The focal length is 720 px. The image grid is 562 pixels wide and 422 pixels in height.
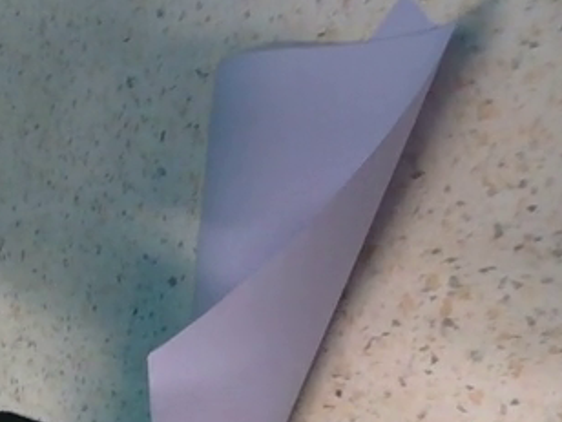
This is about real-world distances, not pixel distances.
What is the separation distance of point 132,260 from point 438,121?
0.420 ft

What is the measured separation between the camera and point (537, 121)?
150 millimetres

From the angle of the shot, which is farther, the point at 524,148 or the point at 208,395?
the point at 208,395

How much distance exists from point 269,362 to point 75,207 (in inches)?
5.39

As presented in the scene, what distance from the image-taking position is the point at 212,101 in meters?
0.228

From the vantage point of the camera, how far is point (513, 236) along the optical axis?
0.497 feet

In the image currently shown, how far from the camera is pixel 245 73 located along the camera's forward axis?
0.217m

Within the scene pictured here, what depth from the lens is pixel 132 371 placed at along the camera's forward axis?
0.248 meters

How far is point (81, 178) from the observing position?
11.02 inches

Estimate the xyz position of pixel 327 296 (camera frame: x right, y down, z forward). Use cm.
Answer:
(1.2, 2.1, 17.5)

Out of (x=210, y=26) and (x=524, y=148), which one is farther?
(x=210, y=26)

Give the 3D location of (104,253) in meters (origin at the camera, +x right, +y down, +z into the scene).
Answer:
(-0.063, 0.016, 0.265)

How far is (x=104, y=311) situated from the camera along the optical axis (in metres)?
0.262

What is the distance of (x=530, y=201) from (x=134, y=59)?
16.0 centimetres

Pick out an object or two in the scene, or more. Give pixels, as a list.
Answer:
- paper [287, 256]

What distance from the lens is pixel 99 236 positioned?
268mm

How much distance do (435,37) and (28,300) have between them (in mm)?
209

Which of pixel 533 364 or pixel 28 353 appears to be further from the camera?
pixel 28 353
